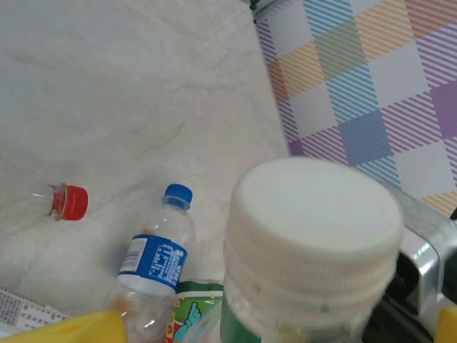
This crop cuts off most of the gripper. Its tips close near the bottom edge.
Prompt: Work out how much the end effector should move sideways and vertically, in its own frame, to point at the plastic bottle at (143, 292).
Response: Shift 5.0in to the left and 6.1in down.

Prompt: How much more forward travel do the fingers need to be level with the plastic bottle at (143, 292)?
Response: 7.4in in the pointing direction.

